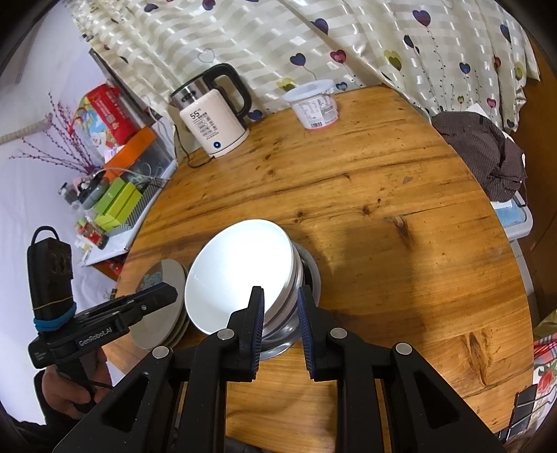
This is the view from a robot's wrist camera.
1. Range to pixel 276,306?
A. 14.6 cm B. 25.3 cm
A
2. Tell me if pixel 441,332 is nearer to the camera than 30 cm.
A. Yes B. No
A
3. Is pixel 226,333 out past 6 cm from the camera?
A. Yes B. No
A
4. Measure how far pixel 257,101 and pixel 208,313 are from each other.
A. 63.4 cm B. 114.5 cm
A
5. I want the one farther from the camera, pixel 257,101 or pixel 208,313.
A. pixel 208,313 B. pixel 257,101
B
6. Pick the farther one: pixel 212,308 or pixel 117,118.
A. pixel 212,308 B. pixel 117,118
B
7. Kindly provide the distance between pixel 117,118 and pixel 441,332.
A. 328.5 cm B. 186.0 cm C. 580.4 cm D. 105.3 cm
D
8. Judging from the image, how far is pixel 226,333 from pixel 212,308?
A. 38.9 cm B. 25.6 cm C. 11.0 cm D. 16.8 cm
C
